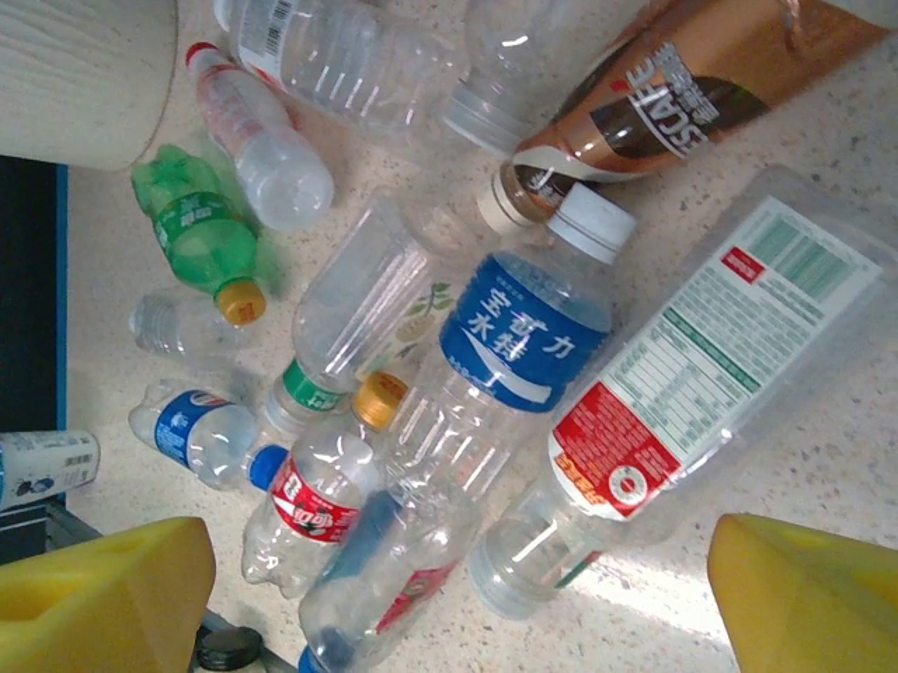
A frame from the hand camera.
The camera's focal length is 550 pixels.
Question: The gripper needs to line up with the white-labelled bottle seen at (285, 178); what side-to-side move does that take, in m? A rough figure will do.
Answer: 0.10 m left, approximately.

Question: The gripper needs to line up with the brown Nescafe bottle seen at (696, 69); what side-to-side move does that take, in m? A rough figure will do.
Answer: 0.08 m right, approximately.

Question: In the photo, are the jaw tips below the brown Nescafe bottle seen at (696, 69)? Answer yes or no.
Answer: Yes.

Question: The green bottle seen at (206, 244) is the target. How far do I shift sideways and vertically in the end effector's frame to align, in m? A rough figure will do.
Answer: It's 0.17 m left and 0.03 m down in the gripper's frame.

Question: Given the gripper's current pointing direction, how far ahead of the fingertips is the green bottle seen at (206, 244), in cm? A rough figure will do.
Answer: About 30 cm.

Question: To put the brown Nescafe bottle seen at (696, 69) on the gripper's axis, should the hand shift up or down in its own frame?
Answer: It's up.

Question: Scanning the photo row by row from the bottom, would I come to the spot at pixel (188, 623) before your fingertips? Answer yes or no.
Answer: Yes.

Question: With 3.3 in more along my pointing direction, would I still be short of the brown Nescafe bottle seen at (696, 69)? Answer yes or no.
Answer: Yes

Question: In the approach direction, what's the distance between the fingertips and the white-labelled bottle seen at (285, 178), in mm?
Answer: Looks like 257 mm.

